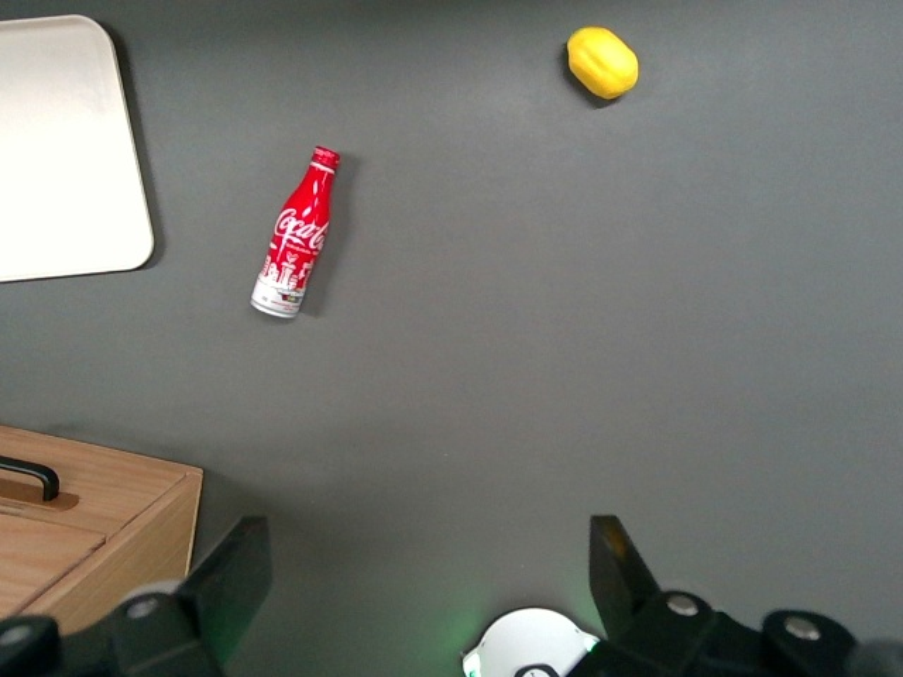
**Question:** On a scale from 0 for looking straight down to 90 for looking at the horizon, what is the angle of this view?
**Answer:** Approximately 12 degrees.

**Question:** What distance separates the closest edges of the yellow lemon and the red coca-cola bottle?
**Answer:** Approximately 10.0 inches.

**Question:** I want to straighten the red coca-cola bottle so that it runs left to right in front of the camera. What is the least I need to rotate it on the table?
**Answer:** Approximately 66 degrees.

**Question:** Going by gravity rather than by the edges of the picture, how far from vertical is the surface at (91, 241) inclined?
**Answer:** Approximately 89 degrees.

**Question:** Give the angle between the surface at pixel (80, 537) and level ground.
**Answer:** Approximately 88 degrees.

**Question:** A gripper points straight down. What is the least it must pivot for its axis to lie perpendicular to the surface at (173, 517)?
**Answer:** Approximately 88 degrees.

